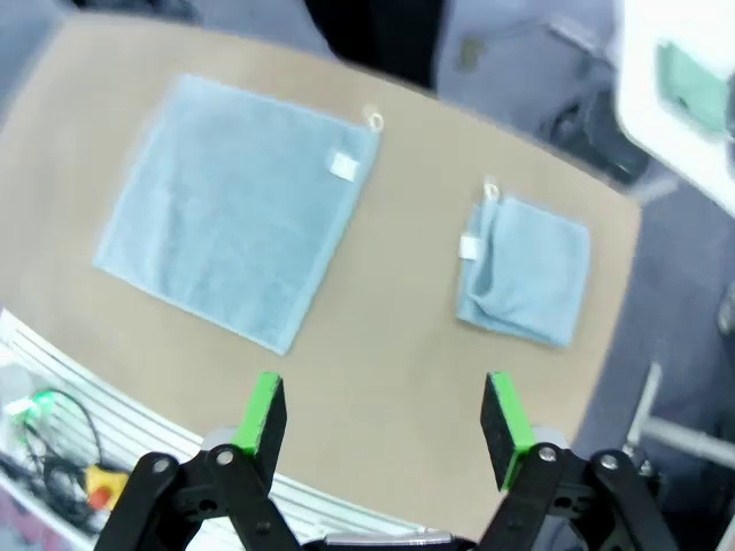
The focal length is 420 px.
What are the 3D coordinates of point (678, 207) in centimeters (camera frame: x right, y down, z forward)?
(143.5, -36.9, 153.4)

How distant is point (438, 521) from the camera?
54.2 centimetres

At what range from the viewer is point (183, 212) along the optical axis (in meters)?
0.562

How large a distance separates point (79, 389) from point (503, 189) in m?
0.856

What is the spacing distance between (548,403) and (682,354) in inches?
58.83

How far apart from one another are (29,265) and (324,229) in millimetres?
528

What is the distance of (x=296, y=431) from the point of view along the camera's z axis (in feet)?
1.793

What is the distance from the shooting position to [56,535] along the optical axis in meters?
0.575

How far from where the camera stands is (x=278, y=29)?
1.527 meters

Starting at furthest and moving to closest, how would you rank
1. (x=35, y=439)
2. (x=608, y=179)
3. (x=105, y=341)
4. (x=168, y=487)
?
(x=608, y=179) → (x=35, y=439) → (x=105, y=341) → (x=168, y=487)

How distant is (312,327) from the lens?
0.558 meters

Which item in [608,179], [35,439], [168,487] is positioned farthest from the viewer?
[608,179]

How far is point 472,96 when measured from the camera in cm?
153.5

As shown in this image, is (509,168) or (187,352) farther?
(509,168)

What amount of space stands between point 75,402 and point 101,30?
74.5 centimetres

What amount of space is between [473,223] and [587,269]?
7.26 inches

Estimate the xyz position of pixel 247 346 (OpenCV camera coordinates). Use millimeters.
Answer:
(-168, 82, 553)

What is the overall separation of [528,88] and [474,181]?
130.0 cm

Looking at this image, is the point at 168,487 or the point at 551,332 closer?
the point at 168,487

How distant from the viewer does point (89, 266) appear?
550 millimetres

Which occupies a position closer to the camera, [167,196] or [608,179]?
[167,196]

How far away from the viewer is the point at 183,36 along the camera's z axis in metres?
0.584

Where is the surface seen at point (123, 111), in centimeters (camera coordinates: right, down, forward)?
(-41.5, -29.4, 57.0)
